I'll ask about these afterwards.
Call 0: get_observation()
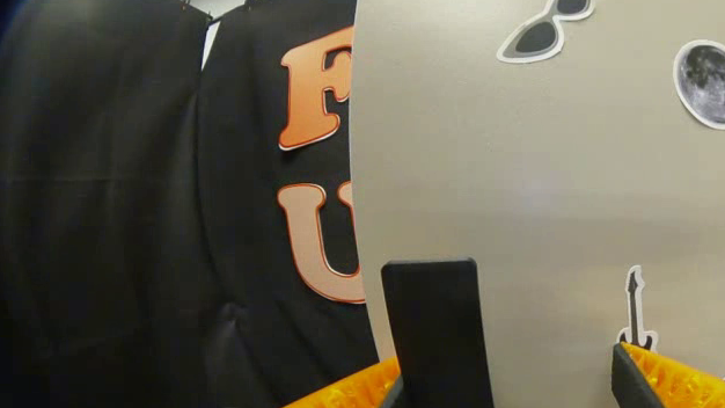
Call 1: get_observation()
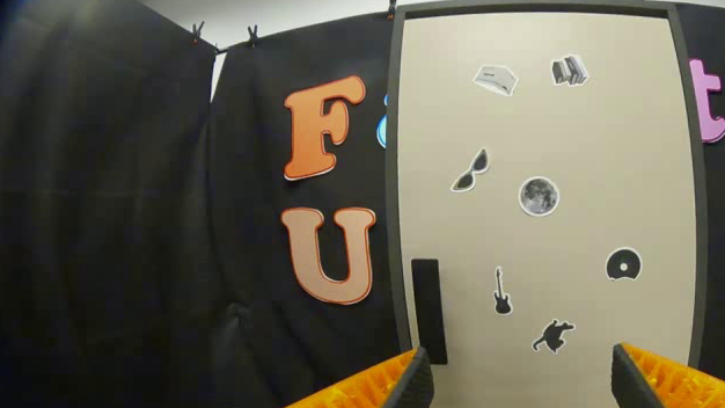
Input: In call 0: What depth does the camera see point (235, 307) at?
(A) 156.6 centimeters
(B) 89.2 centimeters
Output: B
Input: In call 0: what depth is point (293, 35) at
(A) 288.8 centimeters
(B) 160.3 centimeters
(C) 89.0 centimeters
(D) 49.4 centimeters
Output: C
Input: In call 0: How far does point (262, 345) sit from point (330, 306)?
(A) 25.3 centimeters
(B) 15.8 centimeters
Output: A
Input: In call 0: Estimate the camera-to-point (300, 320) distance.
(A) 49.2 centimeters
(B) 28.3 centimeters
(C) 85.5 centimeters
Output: C
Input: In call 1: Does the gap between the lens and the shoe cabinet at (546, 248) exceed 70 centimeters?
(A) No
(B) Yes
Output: A
